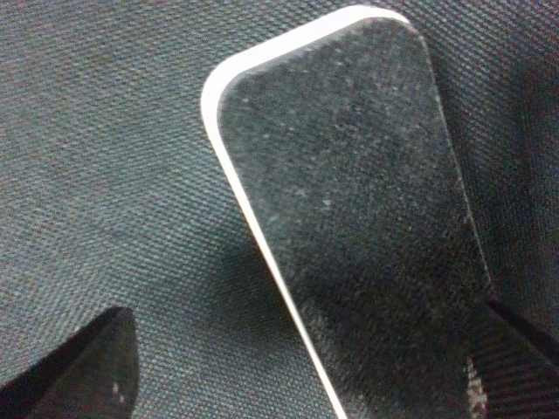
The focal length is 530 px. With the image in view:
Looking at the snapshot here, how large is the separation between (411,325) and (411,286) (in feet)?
0.040

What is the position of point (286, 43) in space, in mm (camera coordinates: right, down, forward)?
(2, -43, 139)

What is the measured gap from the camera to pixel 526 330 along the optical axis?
91 millimetres

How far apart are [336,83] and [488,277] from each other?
73 mm

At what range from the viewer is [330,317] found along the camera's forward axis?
0.150 meters

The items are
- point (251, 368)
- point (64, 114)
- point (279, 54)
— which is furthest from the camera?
point (251, 368)

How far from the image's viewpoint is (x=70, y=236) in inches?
6.55

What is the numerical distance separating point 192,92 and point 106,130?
0.028 meters

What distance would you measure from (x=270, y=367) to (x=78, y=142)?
0.097 meters

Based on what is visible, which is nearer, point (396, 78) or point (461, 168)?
point (396, 78)

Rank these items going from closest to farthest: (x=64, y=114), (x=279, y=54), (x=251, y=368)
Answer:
(x=279, y=54), (x=64, y=114), (x=251, y=368)

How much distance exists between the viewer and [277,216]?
0.139m

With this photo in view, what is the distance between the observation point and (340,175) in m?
0.138

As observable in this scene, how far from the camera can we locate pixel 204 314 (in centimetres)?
17.7

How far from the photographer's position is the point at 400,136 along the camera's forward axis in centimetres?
13.8

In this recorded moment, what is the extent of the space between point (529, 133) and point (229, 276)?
0.349ft

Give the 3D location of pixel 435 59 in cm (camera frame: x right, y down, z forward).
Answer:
(4.7, -4.4, 16.1)

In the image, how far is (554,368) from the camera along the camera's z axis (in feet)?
0.262

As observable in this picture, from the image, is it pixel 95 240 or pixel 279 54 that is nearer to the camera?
pixel 279 54

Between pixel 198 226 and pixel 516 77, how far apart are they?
0.109 m

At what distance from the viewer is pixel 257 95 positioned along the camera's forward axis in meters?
0.130

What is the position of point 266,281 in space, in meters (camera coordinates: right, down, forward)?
(-0.004, 0.025, 0.176)

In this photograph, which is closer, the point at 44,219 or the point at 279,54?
the point at 279,54
